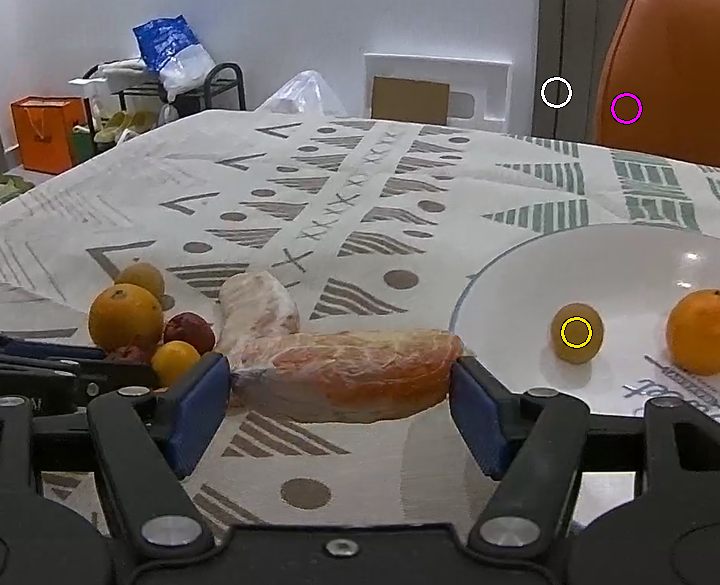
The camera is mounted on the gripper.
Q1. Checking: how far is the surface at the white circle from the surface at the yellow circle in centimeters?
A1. 152.7

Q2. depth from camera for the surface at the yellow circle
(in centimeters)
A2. 24.3

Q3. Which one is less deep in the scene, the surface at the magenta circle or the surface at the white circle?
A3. surface at the magenta circle

